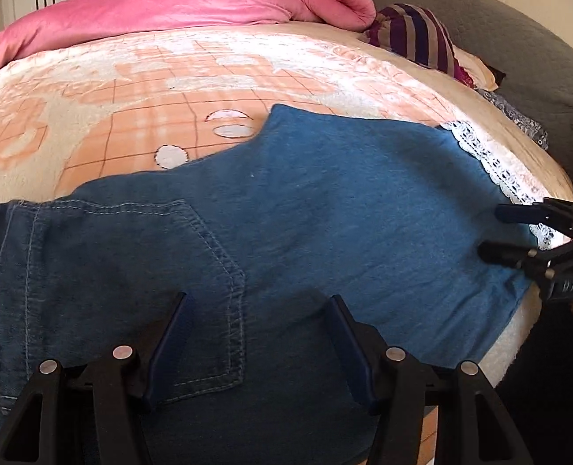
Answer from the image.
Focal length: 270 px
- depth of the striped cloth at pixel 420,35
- Maybe 30.5in.
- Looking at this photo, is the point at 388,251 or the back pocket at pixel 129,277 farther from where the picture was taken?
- My answer is the point at 388,251.
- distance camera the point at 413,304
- Maybe 5.3in.
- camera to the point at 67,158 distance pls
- Maybe 6.3in.
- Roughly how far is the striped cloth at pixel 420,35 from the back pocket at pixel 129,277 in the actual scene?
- ~48.1in
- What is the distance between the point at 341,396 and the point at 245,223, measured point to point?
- 3.8in or so.
